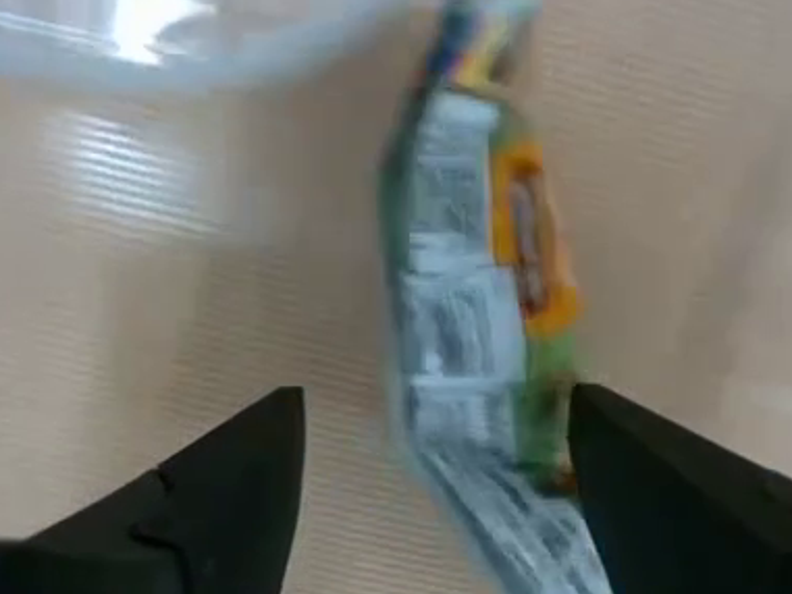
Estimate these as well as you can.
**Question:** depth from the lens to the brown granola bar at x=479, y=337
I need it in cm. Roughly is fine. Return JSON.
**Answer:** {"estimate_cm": 11}

